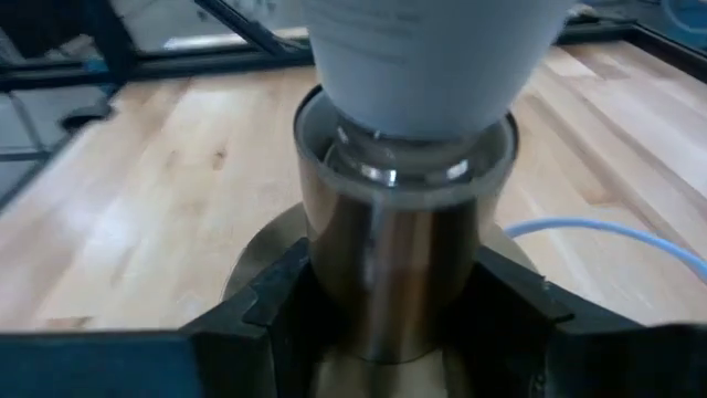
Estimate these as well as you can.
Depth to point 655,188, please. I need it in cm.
29.2 cm
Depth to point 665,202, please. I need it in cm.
27.9 cm
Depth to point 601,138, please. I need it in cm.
35.1 cm
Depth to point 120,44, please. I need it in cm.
50.5 cm
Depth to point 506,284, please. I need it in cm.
7.4 cm
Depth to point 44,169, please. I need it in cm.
37.4 cm
